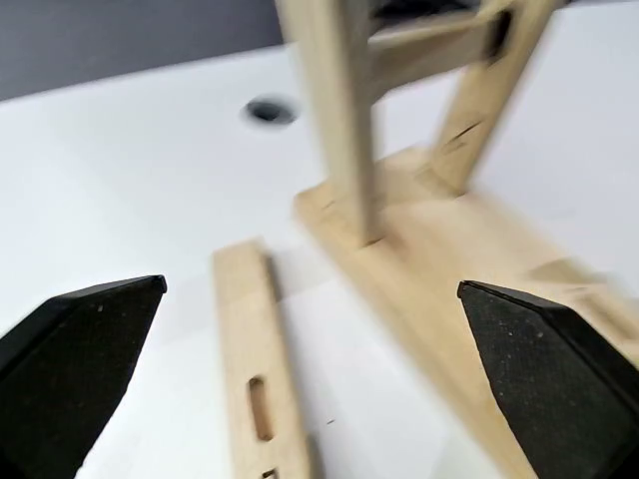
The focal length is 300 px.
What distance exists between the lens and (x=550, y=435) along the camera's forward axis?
0.199ft

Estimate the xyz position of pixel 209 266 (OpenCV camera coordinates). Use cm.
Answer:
(-8.1, 0.4, 22.3)

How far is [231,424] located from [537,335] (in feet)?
0.482

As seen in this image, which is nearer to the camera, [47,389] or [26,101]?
[47,389]

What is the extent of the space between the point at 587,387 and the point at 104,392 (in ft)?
0.330

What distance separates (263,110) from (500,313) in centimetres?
33.3

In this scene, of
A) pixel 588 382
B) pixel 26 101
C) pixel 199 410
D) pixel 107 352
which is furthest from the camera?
pixel 26 101

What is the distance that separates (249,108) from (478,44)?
9.85 inches

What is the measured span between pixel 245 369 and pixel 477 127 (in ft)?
0.683

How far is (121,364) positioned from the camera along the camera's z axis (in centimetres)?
7.8

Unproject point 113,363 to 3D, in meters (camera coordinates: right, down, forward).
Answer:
(-0.051, 0.025, 0.075)

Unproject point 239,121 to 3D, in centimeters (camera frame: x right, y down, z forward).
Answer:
(-8.5, -14.9, 32.3)

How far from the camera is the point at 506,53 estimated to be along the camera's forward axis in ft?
0.525

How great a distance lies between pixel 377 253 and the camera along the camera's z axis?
206 mm

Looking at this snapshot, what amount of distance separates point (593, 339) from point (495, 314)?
23mm

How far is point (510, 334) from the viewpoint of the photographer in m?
0.073

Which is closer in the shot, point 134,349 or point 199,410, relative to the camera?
point 134,349

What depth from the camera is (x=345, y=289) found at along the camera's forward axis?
0.216 metres

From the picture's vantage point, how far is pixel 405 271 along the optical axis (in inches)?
7.83

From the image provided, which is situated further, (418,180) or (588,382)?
(418,180)

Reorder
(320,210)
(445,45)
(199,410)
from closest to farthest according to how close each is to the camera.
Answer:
(445,45)
(199,410)
(320,210)

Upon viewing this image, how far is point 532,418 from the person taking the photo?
6.5cm

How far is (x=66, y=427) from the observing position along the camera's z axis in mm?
61
